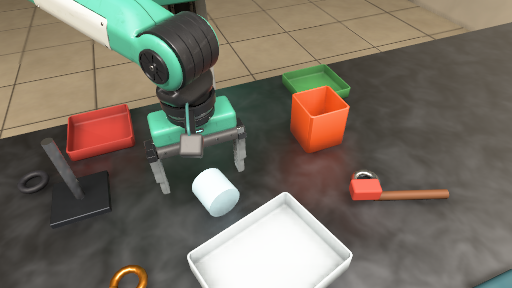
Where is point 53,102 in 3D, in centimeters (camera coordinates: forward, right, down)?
(223.4, -138.1, -28.3)

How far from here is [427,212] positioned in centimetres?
52.5

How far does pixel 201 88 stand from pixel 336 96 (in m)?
0.306

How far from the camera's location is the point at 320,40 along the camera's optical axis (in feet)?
9.289

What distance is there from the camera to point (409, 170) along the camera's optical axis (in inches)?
23.25

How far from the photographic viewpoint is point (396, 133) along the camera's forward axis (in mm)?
664

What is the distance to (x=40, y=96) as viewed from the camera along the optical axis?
229.0 centimetres

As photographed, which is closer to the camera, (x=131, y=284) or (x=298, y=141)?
(x=131, y=284)

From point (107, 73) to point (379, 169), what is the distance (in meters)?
2.411

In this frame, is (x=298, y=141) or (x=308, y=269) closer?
(x=308, y=269)

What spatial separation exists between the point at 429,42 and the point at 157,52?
34.82 inches

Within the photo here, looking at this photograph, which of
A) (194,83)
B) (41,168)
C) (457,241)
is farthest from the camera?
(41,168)

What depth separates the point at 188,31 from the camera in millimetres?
345

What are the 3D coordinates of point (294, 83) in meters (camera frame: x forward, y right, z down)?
(0.800, 0.094, -0.148)

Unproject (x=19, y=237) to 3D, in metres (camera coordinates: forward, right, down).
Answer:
(0.506, -0.365, 0.144)

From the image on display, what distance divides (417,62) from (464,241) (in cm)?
53.8

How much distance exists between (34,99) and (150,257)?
2.306m

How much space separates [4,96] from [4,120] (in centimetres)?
31.1

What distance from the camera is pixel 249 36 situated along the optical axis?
291.5 cm

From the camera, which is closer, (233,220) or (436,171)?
(233,220)

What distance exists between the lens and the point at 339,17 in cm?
318.0

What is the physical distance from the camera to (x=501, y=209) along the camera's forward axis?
1.725 ft

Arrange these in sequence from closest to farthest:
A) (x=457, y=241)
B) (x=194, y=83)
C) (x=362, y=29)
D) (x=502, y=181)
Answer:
(x=194, y=83), (x=457, y=241), (x=502, y=181), (x=362, y=29)
